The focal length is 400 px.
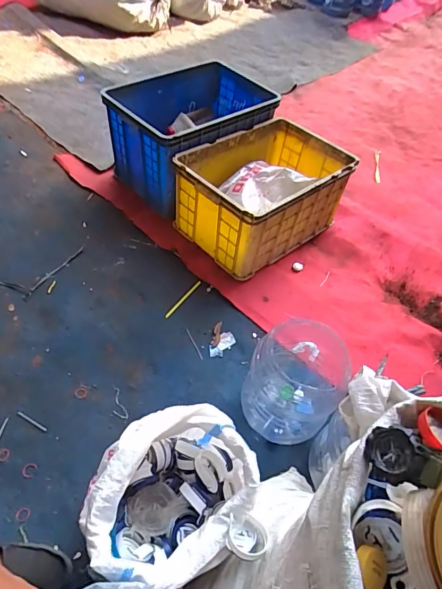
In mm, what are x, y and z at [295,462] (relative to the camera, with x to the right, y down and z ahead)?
(203, 461, 1099)

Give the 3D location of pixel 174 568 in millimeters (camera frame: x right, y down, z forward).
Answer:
(-73, 433, 633)

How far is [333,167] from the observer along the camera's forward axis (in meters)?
1.609

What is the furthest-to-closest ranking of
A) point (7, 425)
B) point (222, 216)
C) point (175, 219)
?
point (175, 219) > point (222, 216) > point (7, 425)

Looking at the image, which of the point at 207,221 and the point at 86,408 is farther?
the point at 207,221

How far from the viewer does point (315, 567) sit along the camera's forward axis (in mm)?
426

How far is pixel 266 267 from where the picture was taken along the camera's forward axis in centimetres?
153.6

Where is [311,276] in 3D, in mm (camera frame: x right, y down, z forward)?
(348, -70, 1540)

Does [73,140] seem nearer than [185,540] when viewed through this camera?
No

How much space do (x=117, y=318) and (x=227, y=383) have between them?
44.9cm

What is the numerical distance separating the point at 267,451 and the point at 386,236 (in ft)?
3.523

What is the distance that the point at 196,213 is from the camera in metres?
1.527

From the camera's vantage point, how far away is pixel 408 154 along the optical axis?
7.742ft

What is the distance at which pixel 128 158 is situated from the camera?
5.761 ft

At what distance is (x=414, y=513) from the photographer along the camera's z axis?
0.348m

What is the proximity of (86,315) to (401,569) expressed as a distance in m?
1.197

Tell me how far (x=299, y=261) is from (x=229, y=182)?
433mm

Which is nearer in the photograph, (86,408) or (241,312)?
(86,408)

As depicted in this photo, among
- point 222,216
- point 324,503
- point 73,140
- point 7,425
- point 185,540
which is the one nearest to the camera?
point 324,503

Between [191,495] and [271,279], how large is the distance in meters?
0.923

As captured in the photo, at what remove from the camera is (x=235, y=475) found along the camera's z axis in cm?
80.6

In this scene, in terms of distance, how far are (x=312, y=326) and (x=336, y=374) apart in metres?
0.199

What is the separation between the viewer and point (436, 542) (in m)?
0.328
